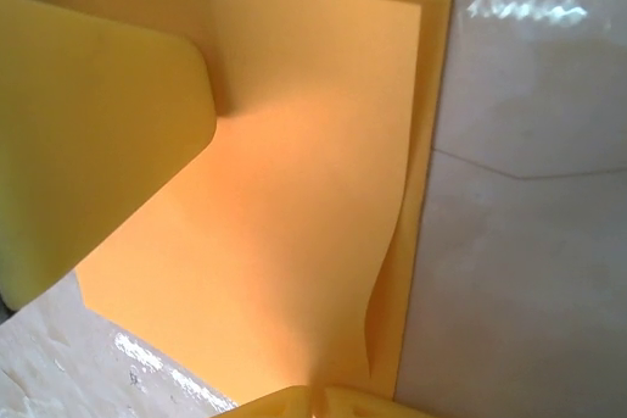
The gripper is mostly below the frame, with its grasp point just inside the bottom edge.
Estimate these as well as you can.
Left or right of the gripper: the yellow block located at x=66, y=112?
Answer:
left
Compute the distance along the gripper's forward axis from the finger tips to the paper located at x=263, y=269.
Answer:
0.8 cm
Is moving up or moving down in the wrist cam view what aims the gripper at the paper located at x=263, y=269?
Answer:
up
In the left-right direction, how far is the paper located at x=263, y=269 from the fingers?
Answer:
left 1.1 cm
